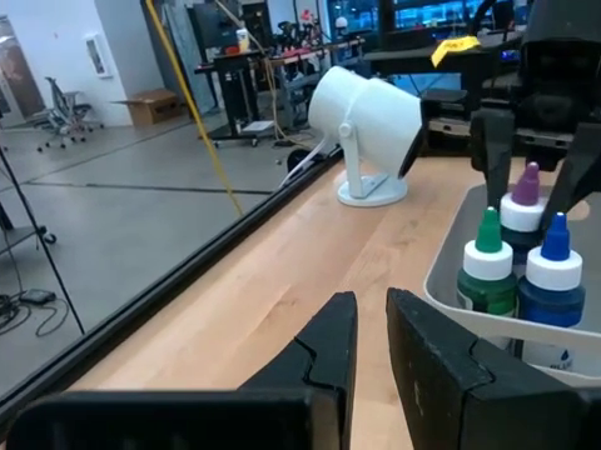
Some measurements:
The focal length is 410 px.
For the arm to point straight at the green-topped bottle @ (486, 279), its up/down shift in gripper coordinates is 5 centimeters down.
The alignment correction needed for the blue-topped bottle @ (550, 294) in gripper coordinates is 11 centimeters right and 5 centimeters down.
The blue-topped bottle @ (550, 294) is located 16 centimeters from the end effector's fingertips.
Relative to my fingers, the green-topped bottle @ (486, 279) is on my right.
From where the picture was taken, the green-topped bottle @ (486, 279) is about 23 centimeters away.
